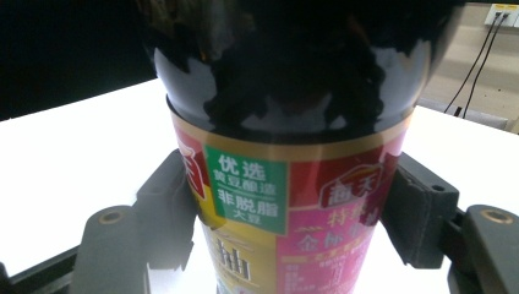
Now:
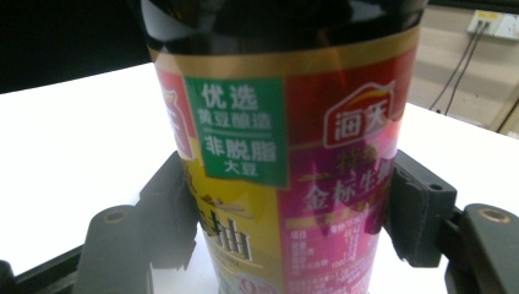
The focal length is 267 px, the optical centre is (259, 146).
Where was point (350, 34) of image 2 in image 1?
on the gripper
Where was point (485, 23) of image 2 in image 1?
[503, 15]
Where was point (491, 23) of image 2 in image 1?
[509, 14]
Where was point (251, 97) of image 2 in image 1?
moved
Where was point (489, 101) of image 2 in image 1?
[513, 95]
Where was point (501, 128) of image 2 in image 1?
out of view
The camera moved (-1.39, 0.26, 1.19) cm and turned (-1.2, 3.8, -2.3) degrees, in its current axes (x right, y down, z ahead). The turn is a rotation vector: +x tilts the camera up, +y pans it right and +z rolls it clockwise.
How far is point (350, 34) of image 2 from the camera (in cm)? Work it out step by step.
In image 1: it moves with the camera, so can't triangulate
Depth by eye ≈ 3.7 cm
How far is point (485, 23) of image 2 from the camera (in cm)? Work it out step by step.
In image 1: (503, 15)
Lens distortion: small
Corrected for the turn = (503, 15) rotated by (1.2, -3.8, 2.3) degrees = (479, 25)
Disparity in x = 479 − 485 = -6 px, too small to triangulate
Depth by eye ≈ 102.6 cm
